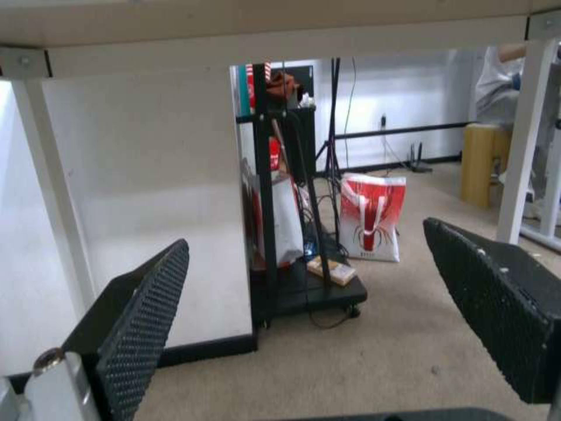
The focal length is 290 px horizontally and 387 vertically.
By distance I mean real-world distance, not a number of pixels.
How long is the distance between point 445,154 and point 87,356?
368.6 centimetres

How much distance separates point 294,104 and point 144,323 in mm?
955

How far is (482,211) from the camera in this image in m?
1.858

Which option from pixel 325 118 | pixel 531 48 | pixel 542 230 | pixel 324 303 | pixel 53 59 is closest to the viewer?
pixel 53 59

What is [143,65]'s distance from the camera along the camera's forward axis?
2.011 feet

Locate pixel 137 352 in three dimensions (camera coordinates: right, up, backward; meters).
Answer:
(-0.039, -0.028, -0.076)

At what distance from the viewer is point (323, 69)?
9.178 ft

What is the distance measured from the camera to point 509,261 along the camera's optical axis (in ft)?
0.273

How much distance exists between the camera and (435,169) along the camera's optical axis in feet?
9.621

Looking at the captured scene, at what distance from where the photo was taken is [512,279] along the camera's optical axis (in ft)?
0.253

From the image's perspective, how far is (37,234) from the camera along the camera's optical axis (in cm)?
78.9

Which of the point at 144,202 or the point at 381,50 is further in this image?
the point at 144,202

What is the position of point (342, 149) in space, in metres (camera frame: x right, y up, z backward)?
(0.648, 0.531, -3.011)

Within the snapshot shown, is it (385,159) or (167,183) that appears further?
(385,159)

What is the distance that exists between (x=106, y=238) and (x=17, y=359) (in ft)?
1.422

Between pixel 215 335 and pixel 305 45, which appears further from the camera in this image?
pixel 215 335

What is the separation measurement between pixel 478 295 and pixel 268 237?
931mm

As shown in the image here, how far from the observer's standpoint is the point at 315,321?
1.059 meters

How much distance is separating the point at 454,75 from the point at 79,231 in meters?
3.461

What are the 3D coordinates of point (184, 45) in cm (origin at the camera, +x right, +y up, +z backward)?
(-21.3, 28.1, -61.4)

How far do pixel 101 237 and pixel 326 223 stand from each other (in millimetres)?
1277

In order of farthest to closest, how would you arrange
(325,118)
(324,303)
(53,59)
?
1. (325,118)
2. (324,303)
3. (53,59)

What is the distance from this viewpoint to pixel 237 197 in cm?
83.7
